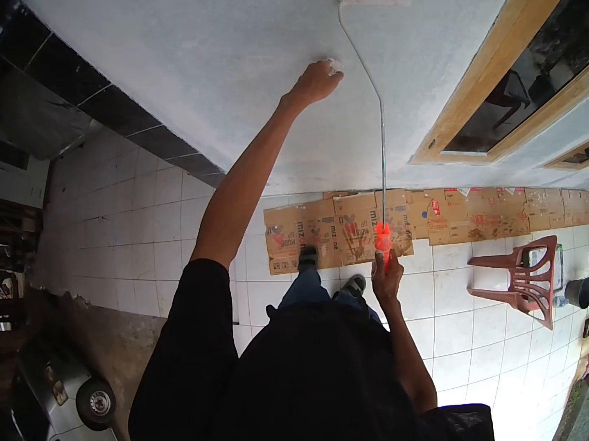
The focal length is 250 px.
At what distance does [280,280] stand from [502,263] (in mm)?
1350

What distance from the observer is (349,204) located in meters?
1.55

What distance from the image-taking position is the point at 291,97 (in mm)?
385

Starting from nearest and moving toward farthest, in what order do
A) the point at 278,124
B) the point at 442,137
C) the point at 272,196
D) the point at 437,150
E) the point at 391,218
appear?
the point at 278,124
the point at 442,137
the point at 437,150
the point at 391,218
the point at 272,196

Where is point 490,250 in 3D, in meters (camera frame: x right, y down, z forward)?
(1.303, 0.206, 1.307)

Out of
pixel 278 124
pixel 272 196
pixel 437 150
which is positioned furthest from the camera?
pixel 272 196

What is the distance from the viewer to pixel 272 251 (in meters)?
1.60

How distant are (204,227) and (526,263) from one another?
1.42 m

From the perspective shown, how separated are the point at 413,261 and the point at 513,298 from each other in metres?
0.68

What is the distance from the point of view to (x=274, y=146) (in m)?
0.38

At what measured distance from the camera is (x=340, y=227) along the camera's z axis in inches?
60.91

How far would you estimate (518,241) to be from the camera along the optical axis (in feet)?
4.20

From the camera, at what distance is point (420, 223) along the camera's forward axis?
145.6 cm

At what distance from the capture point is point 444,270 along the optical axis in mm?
1372

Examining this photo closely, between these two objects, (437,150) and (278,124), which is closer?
(278,124)

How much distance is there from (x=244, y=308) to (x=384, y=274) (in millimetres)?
1331

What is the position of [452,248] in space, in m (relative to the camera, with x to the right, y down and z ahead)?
(1.014, 0.186, 1.389)

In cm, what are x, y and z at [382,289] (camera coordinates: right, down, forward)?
(18.3, 14.8, 49.3)

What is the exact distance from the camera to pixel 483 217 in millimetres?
1357

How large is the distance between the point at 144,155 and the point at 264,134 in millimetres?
2266

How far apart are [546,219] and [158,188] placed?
323.7 cm
